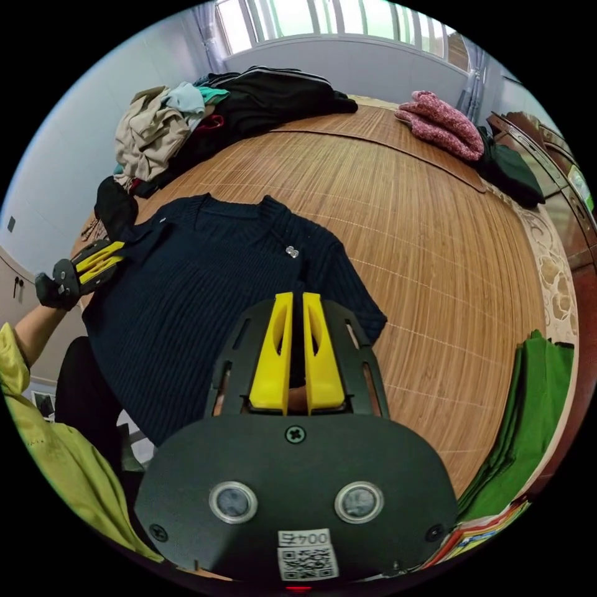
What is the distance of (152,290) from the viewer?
7.91 inches

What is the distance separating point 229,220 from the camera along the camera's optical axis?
0.251 m

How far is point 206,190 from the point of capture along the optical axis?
306 millimetres

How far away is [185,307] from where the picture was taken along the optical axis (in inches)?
7.34

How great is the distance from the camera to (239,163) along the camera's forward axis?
0.327 m

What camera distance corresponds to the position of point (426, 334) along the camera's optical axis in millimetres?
173

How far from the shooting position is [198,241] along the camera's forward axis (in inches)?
9.14

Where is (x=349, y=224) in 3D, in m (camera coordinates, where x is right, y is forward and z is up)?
(0.073, 0.232, 0.115)

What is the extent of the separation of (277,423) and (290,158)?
1.451 ft

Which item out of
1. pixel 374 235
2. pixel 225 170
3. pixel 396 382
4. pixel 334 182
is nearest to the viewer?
pixel 396 382

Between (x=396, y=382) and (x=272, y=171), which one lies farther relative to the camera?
(x=272, y=171)

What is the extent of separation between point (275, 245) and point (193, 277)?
0.118 m

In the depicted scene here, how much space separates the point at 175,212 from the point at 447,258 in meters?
0.500

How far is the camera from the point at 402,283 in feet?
0.643

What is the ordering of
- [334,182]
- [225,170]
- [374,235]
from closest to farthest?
[374,235] < [334,182] < [225,170]

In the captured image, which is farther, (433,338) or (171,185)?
(171,185)

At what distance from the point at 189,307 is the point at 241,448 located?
0.190 m

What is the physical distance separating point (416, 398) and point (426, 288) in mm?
136

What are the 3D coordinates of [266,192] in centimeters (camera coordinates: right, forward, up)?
(-6.0, 27.4, 20.0)

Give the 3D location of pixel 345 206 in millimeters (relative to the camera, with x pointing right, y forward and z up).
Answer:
(72, 243, 151)

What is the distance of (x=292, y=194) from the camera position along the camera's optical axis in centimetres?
26.4

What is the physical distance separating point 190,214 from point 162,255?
0.100 m

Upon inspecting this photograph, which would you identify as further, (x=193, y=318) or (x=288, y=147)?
(x=288, y=147)
